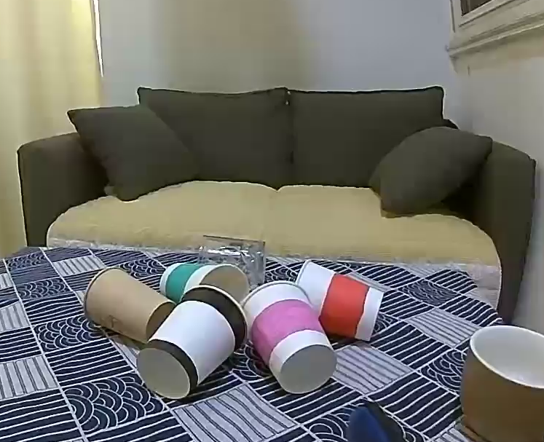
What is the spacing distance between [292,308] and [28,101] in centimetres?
139.0

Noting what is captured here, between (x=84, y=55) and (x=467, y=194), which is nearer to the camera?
(x=467, y=194)

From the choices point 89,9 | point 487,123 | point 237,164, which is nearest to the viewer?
point 487,123

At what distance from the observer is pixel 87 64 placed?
1.75 m

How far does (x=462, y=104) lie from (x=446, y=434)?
1.40 meters

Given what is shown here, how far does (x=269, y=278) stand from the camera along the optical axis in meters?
0.64

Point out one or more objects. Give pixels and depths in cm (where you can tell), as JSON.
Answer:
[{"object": "black band", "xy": [183, 359]}, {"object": "beige mug", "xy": [516, 397], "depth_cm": 27.2}]

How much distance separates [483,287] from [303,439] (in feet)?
2.62

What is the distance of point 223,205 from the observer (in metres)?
1.20

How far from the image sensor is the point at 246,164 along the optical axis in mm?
1502

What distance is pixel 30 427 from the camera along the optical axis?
28.7cm

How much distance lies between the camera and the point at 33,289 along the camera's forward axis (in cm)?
56.8

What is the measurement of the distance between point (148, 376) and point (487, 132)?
4.126 feet

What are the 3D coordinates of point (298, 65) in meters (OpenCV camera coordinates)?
(0.117, -0.571, 1.593)

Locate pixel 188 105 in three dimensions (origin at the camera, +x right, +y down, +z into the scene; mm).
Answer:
(-272, -406, 1505)

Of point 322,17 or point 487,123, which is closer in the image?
point 487,123

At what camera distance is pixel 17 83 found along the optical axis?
1.30 meters

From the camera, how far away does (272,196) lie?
132.4 cm
